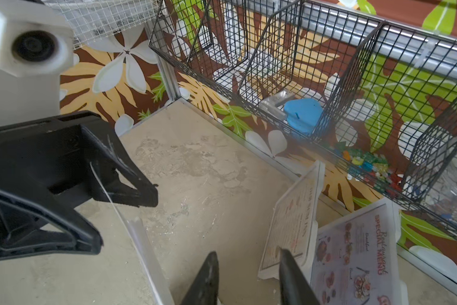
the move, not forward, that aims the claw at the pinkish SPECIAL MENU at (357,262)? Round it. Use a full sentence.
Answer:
Aiming the tool tip at the pinkish SPECIAL MENU at (357,262) without moving forward requires 17 cm to the right and 21 cm down.
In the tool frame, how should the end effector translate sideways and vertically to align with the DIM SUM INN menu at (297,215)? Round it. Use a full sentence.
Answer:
The alignment correction needed for the DIM SUM INN menu at (297,215) in the gripper frame is 8 cm to the right and 17 cm down.
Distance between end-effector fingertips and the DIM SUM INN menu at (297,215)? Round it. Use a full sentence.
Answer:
The DIM SUM INN menu at (297,215) is located 27 cm from the end effector's fingertips.
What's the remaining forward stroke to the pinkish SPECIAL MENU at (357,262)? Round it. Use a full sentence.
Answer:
Counting only the direction the gripper points, the pinkish SPECIAL MENU at (357,262) is ahead of the jaw tips by 15 cm.
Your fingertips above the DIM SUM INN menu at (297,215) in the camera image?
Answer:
No.
